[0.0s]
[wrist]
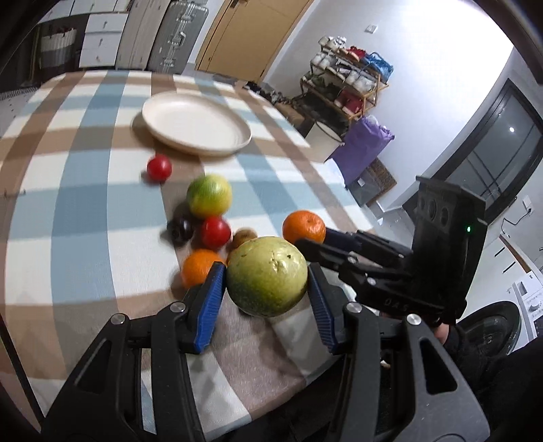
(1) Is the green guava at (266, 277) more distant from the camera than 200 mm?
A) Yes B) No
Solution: B)
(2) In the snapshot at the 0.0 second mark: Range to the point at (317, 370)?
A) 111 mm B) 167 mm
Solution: B)
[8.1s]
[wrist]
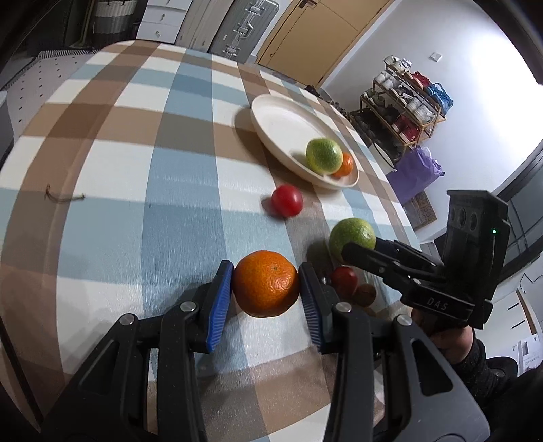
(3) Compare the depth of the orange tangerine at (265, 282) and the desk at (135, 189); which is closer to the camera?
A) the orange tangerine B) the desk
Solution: A)
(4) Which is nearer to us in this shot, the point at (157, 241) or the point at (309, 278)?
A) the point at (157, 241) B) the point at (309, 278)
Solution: B)
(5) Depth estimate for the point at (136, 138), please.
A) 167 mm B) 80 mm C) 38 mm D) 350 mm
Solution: A)
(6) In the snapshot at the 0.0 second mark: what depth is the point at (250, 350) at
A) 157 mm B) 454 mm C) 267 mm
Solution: A)
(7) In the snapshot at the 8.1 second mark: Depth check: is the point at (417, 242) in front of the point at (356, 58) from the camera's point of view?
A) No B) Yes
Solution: B)
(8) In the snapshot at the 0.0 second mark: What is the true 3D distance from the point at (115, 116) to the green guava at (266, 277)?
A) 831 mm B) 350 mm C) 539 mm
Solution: B)
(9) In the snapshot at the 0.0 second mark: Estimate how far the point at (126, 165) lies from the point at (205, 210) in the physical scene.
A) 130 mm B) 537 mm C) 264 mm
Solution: A)
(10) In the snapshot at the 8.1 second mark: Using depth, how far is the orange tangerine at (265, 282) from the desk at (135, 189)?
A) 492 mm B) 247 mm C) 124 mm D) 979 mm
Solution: C)
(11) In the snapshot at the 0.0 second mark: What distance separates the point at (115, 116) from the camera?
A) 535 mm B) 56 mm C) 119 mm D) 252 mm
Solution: D)
